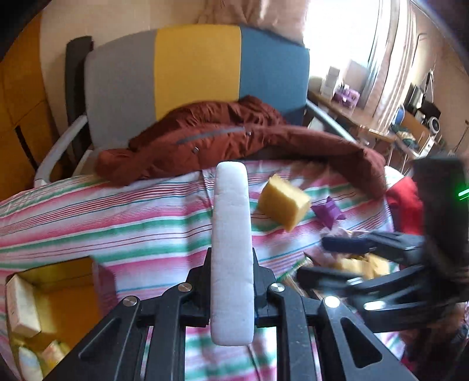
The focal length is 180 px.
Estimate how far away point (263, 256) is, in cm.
24.8
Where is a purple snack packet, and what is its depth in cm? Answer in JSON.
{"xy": [328, 212], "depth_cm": 29.1}
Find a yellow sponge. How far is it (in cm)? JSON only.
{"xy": [282, 201], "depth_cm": 26.2}
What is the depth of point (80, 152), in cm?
71.0
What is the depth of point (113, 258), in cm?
22.1
